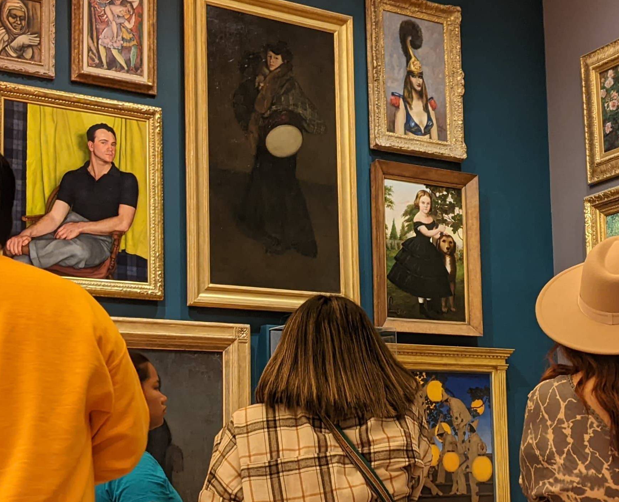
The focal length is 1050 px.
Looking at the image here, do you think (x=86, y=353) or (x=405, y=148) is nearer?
(x=86, y=353)

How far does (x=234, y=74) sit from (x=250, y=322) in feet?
6.21

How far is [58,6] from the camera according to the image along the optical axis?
25.6 feet

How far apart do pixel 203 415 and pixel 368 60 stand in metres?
3.25

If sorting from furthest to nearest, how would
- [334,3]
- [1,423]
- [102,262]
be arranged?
[334,3] > [102,262] > [1,423]

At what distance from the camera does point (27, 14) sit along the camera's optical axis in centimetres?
763

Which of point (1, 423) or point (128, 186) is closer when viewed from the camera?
point (1, 423)

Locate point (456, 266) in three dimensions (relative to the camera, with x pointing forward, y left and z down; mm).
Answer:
(8649, -1226, 125)

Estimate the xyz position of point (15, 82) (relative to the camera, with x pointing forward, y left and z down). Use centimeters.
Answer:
(751, 199, -114)

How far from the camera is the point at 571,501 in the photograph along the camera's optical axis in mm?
2515

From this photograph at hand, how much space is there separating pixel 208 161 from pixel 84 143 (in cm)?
89

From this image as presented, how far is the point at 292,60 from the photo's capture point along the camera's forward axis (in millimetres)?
8395

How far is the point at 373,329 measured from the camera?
2.46m

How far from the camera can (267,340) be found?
7.71m

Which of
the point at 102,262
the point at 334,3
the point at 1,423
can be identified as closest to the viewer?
the point at 1,423

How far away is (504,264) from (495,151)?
1.01 meters

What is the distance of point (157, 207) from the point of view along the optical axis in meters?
7.70

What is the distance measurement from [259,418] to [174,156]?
5745 millimetres

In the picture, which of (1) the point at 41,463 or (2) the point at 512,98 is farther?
(2) the point at 512,98

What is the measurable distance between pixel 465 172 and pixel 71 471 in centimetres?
712

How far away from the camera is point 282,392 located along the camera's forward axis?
2.34 metres

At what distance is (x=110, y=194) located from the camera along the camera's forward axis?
7.60 m

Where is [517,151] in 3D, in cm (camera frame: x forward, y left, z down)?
(927, -185, -88)
